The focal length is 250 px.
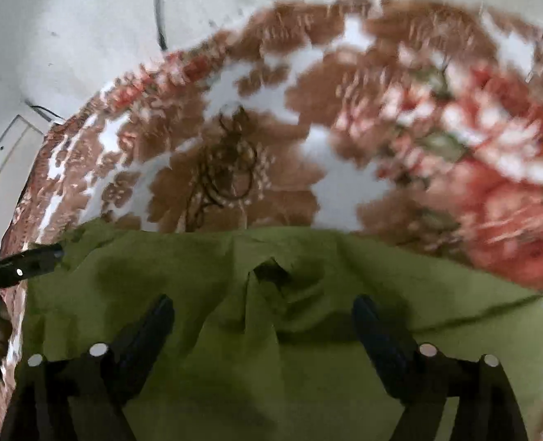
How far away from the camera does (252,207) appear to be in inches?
9.50

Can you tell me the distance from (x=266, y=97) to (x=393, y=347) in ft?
1.020

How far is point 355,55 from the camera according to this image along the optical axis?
26.7 centimetres

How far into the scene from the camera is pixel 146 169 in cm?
33.0

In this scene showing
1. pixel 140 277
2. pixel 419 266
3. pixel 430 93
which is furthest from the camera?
pixel 430 93

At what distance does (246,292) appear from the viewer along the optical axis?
14.1 cm

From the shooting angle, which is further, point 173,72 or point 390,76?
point 173,72

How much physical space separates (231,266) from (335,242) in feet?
0.220

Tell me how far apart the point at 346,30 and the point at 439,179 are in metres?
0.258

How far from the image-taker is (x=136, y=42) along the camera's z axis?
1.419 feet

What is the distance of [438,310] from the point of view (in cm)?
12.3

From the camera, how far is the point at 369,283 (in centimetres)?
14.2

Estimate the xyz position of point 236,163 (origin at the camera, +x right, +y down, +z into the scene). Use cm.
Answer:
(-3.9, -6.4, 27.6)

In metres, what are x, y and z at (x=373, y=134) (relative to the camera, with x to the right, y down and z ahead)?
(0.103, -0.087, 0.230)

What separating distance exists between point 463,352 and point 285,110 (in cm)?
29.1

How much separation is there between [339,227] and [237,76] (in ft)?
0.954

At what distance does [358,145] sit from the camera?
0.232 metres

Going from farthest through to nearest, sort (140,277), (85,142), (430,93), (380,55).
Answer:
(85,142) > (380,55) > (430,93) > (140,277)

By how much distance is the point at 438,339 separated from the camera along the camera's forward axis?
11.5 cm

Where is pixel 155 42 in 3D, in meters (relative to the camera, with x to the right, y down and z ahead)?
(-0.266, -0.420, 0.434)

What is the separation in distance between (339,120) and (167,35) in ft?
1.530

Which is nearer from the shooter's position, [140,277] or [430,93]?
[140,277]

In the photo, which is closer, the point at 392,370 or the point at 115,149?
the point at 392,370
